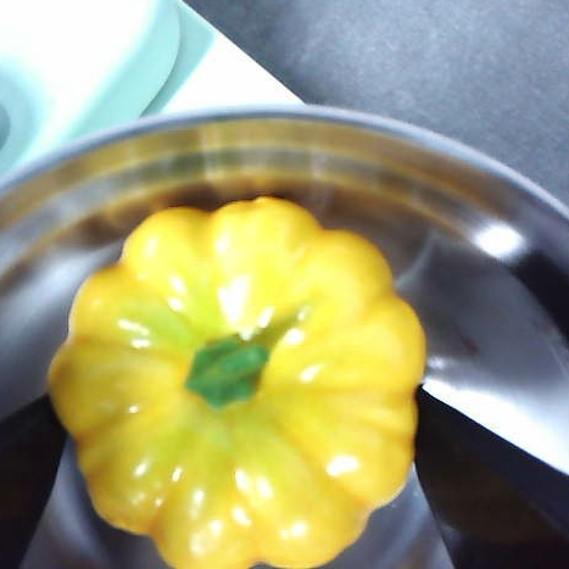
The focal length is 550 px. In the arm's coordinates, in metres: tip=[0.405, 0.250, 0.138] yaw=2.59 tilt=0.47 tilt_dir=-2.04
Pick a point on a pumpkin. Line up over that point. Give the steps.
Pumpkin: at (239, 379)
Where the gripper would land: (240, 406)
Gap right in the picture ≈ 0.000 m
Gap up in the picture ≈ 0.007 m
Picture right, in the arm's axes = (cos(yaw), sin(yaw)) = (cos(2.59), sin(2.59)) = (-0.852, 0.524)
Picture up, in the arm's axes = (-sin(yaw), cos(yaw)) = (-0.524, -0.852)
Move = gap right · picture right + gap up · picture up = 0.000 · (-0.852, 0.524) + 0.007 · (-0.524, -0.852) = (-0.004, -0.006) m
Target = tip + move = (0.405, 0.250) + (-0.004, -0.006) = (0.401, 0.244) m
Length of the move = √((-0.004)² + (-0.006)²) = 0.007 m
Lined up already (within 0.02 m)? 0.007 < 0.02, so yes
